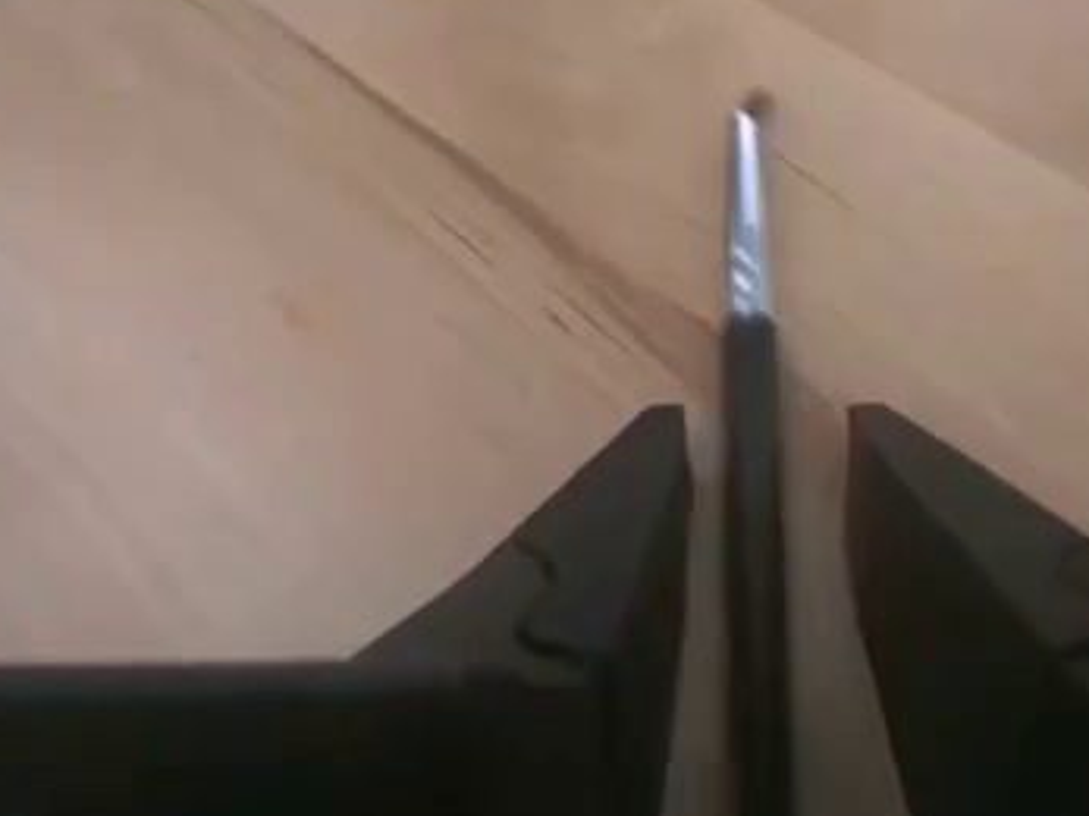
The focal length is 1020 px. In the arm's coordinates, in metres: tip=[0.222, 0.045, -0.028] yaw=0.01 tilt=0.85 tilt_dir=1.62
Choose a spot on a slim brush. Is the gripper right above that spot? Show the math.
Slim brush: pixel (745, 274)
Going straight down, the gripper lands at: (773, 452)
Offset right in the image ~ -0.002 m
Offset up in the image ~ 0.019 m
Image right, in the arm's axes = (cos(yaw), sin(yaw)) = (cos(0.01), sin(0.01)) = (1.000, 0.010)
Image up, in the arm's axes = (-sin(yaw), cos(yaw)) = (-0.010, 1.000)
Move = offset right * image right + offset up * image up = -0.002 * (1.000, 0.010) + 0.019 * (-0.010, 1.000) = (-0.002, 0.019) m
Target = tip + move = (0.222, 0.045) + (-0.002, 0.019) = (0.220, 0.064) m
Length of the move = sqrt((-0.002)**2 + 0.019**2) = 0.019 m
Lined up (within 0.02 m)? 0.019 < 0.02, so yes
